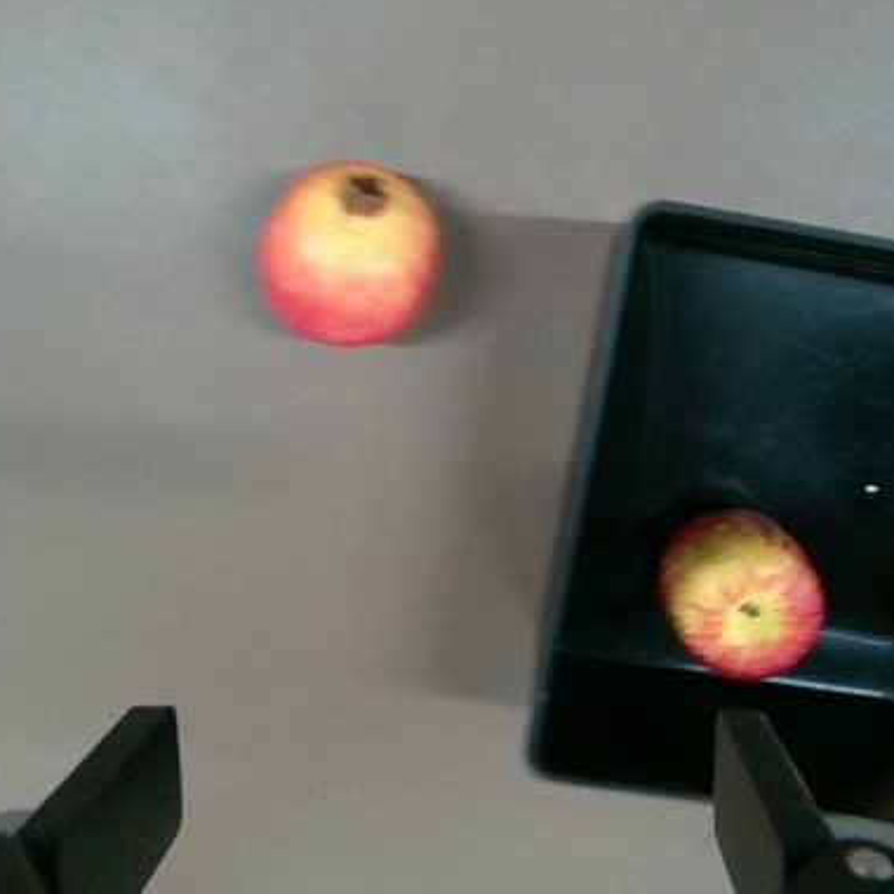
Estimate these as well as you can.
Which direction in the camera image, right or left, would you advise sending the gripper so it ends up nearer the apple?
right
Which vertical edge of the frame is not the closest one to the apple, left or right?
left
